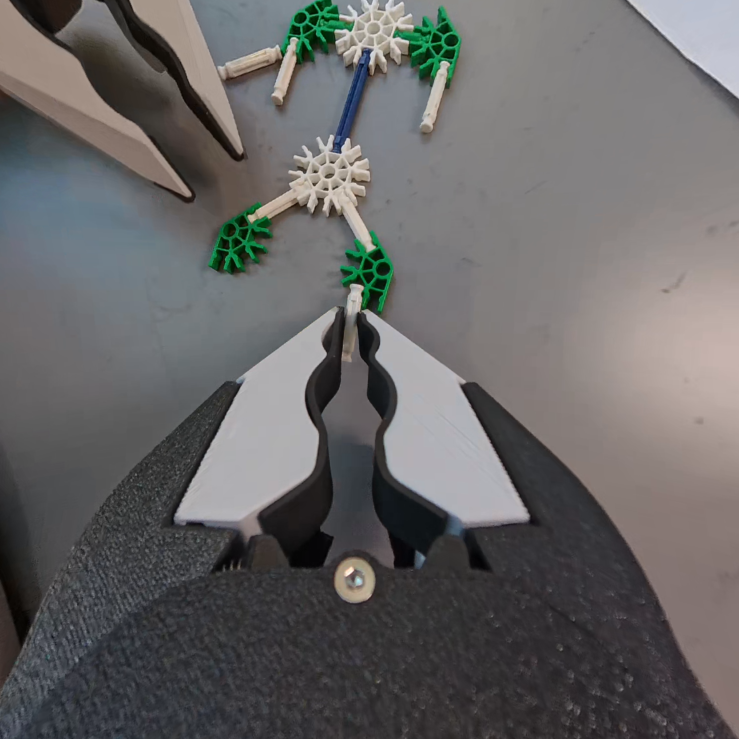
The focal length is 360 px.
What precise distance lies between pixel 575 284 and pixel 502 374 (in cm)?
5.0

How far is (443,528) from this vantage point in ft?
0.219

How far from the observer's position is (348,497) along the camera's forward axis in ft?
0.513

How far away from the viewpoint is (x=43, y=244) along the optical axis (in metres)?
0.175

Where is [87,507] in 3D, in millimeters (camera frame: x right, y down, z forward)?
(-132, 64, 164)

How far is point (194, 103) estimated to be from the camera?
13.1 centimetres

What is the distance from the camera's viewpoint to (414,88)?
0.549ft

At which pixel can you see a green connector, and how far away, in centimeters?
(368, 271), 15.7 centimeters

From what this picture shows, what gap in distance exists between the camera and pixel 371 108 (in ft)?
0.551

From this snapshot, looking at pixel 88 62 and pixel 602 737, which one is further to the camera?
pixel 88 62

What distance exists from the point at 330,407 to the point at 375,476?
81mm

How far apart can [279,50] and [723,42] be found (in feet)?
0.664

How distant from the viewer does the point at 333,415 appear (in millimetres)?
159

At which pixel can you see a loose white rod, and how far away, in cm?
[251, 61], 16.9 cm

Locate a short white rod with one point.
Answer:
(351,310)

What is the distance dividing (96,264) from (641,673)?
0.760 feet

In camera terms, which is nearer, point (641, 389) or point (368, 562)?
point (368, 562)

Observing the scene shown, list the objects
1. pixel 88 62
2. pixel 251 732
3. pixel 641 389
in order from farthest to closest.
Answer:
pixel 88 62 → pixel 641 389 → pixel 251 732

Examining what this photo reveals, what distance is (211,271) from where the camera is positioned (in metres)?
0.168

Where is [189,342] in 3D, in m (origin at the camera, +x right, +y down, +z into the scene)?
(-0.086, -0.013, 0.166)
